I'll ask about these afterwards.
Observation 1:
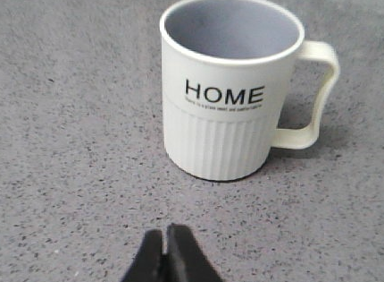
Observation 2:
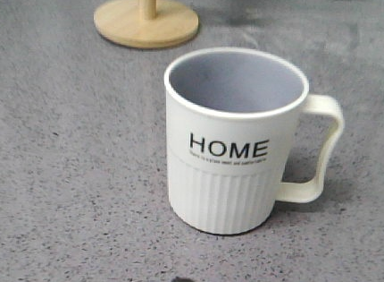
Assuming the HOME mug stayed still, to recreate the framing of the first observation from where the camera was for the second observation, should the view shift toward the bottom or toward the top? Toward the bottom
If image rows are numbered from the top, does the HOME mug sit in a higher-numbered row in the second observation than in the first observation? Yes
